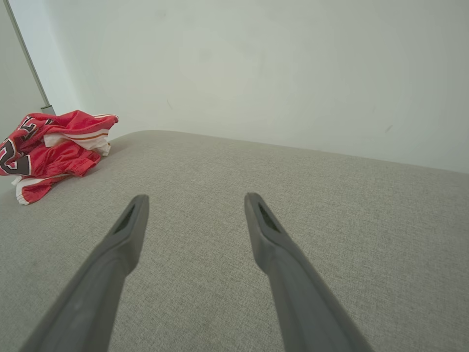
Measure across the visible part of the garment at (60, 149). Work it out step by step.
Physical size ~ 14.8 cm
Endpoints: (30, 113), (82, 176)
Apparent size = sqrt((82 - 30)**2 + (176 - 113)**2) = 82 px
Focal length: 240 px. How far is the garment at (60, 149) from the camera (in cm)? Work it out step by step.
Depth = focal length * physical size / apparent size = 240 * 14.8 / 82 = 43.3 cm
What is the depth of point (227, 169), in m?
0.35
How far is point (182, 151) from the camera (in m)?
0.44
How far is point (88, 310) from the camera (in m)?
0.06
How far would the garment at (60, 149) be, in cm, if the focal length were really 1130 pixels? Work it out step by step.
Depth = focal length * physical size / apparent size = 1130 * 14.8 / 82 = 204.0 cm
